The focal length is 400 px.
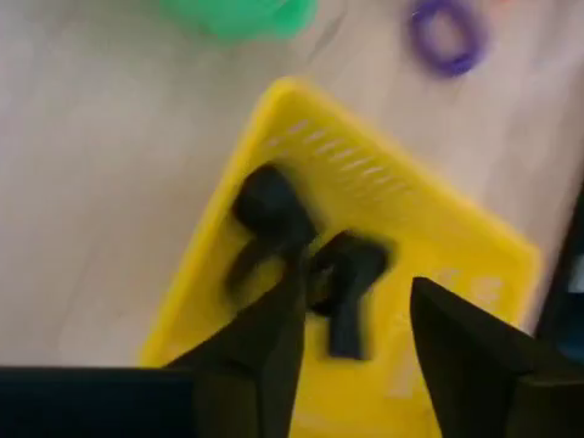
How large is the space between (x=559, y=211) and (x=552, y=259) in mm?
44

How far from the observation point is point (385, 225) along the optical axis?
0.731 feet

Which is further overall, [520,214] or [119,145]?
[520,214]

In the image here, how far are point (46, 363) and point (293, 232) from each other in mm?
121

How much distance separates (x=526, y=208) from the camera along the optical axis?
1.039 ft

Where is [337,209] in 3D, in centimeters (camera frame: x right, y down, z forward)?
(2.5, -0.5, 21.2)

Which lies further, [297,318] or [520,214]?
[520,214]

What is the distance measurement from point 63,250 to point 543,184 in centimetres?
35.0

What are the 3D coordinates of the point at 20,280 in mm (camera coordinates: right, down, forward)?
(-113, 26, 171)

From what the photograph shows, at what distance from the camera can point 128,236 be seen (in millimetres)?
187

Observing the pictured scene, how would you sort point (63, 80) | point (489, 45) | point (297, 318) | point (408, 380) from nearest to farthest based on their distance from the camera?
point (297, 318) → point (63, 80) → point (408, 380) → point (489, 45)

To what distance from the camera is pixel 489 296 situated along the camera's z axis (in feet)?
0.67

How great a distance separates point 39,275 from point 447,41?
0.28 metres

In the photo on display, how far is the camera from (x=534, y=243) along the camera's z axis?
323 mm

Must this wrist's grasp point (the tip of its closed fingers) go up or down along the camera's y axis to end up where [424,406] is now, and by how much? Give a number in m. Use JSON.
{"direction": "down", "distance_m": 0.081}

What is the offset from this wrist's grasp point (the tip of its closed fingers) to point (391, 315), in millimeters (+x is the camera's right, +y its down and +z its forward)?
(43, 39, 128)

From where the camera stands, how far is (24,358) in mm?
173

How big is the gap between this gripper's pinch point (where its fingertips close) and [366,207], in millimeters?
111

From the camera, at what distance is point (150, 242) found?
0.19 meters

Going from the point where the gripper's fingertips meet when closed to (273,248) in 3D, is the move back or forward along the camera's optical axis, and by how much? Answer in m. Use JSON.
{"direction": "forward", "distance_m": 0.068}

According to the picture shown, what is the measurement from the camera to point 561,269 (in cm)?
32.6

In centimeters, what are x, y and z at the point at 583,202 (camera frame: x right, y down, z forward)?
(26.3, -1.5, 33.6)

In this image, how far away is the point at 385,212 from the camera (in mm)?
214

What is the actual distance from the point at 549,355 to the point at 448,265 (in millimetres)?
175

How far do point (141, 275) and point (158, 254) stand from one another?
0.040ft

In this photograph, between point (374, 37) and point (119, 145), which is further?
point (374, 37)

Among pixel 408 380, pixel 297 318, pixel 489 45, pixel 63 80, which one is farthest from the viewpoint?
pixel 489 45
